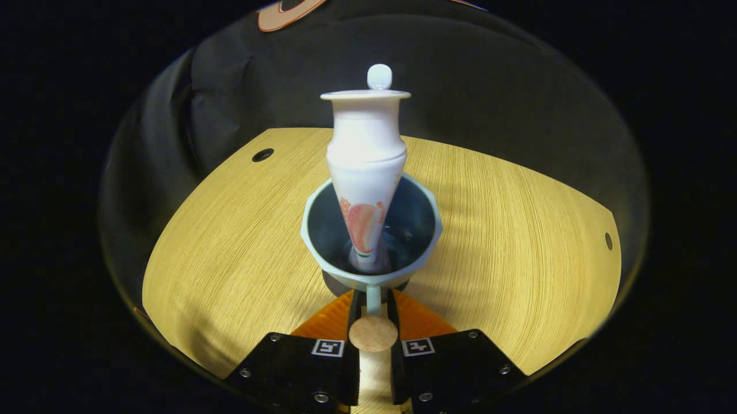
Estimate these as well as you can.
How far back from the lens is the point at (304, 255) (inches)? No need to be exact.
8 in
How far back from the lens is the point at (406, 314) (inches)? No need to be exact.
4 in
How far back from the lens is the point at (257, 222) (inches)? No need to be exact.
10 in
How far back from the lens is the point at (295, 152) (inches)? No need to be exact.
15 in
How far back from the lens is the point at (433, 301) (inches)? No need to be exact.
7 in
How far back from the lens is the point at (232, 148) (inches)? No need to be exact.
18 in
